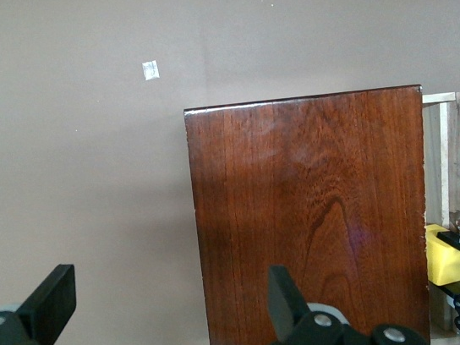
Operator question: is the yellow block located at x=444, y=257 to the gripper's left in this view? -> nope
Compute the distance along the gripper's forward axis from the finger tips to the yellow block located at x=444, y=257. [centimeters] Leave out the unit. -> 20.9
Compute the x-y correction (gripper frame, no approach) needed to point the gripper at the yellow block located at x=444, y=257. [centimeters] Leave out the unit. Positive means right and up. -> 30.4, -8.3
